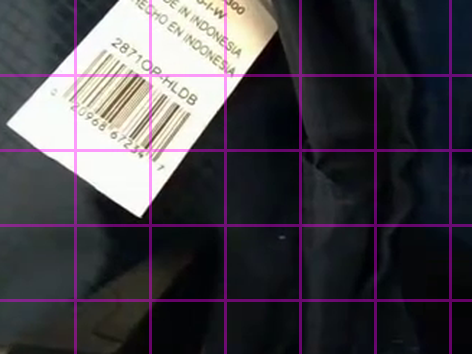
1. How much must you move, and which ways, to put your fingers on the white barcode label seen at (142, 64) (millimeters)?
left by 35mm / up by 43mm / back by 1mm
